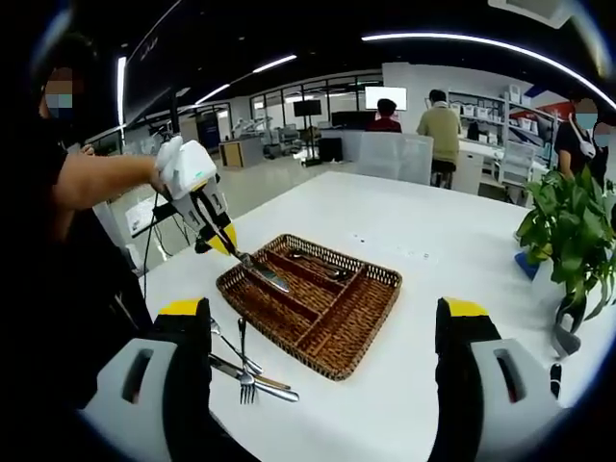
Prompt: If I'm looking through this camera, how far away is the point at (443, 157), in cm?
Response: approximately 182.9 cm

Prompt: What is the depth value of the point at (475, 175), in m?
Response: approximately 2.015 m

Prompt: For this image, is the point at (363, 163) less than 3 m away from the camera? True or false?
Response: true

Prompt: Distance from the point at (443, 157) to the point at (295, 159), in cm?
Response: approximately 395.3 cm

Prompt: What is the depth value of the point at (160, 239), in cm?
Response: approximately 219.7 cm

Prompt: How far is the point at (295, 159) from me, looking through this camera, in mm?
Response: approximately 5178 mm

